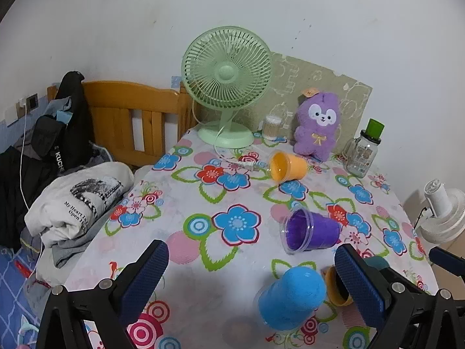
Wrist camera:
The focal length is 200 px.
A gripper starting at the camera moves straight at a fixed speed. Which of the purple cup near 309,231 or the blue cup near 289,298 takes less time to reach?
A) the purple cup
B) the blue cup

B

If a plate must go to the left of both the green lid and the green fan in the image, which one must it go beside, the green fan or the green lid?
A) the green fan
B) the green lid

A

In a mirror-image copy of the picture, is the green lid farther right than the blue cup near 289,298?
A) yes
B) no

B

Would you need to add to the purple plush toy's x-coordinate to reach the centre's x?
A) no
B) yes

A

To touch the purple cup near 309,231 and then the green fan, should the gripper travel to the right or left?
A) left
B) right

A

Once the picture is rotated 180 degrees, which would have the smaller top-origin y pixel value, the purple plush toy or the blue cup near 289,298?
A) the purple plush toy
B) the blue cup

B

